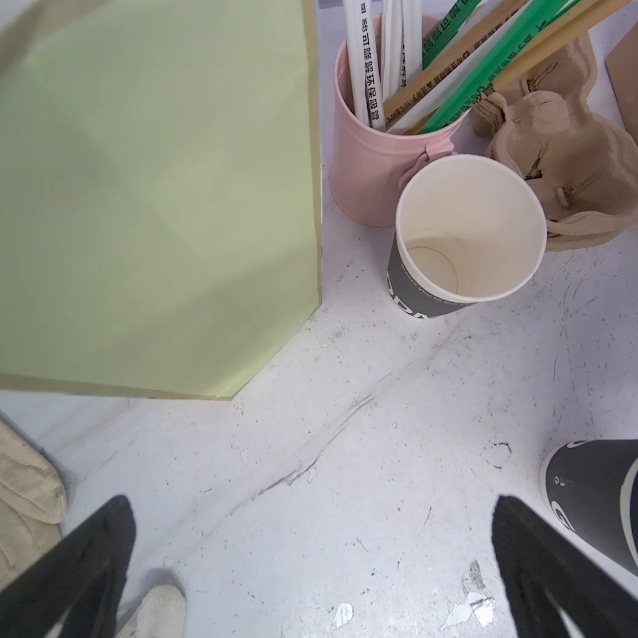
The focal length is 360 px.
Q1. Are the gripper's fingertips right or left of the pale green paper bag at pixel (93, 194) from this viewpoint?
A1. right

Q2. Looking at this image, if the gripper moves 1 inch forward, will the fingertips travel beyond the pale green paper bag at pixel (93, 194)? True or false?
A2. true

